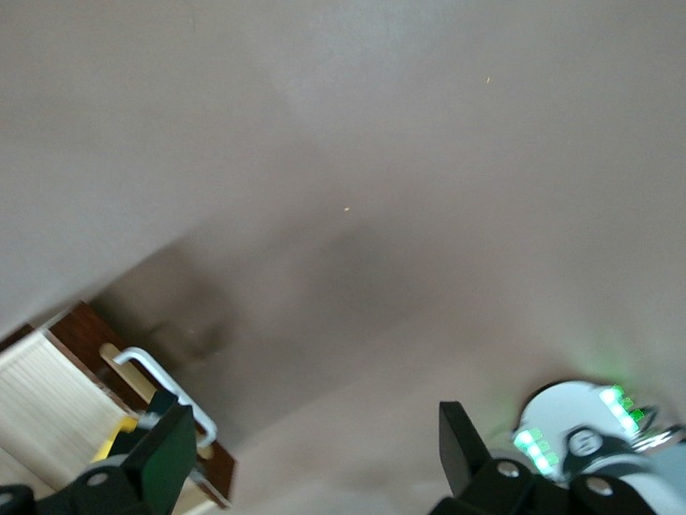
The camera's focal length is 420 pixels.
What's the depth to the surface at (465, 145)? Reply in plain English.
In this image, the depth of the surface at (465, 145) is roughly 0.555 m.
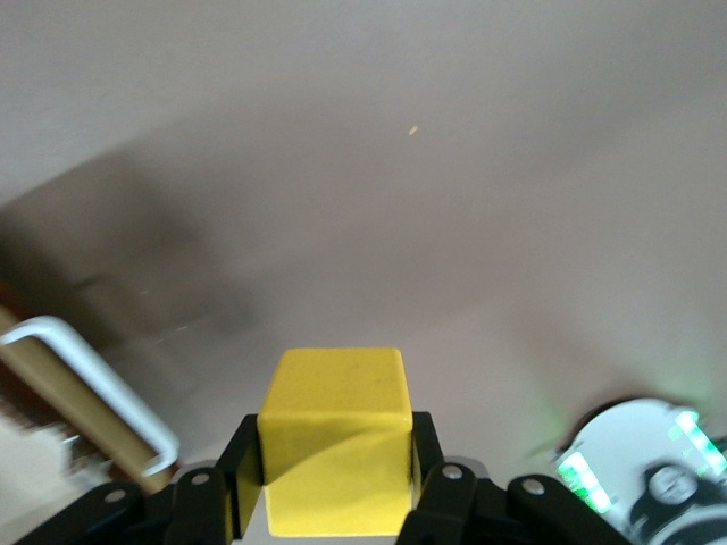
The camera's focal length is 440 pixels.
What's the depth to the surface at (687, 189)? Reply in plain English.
In this image, the depth of the surface at (687, 189) is roughly 0.444 m.
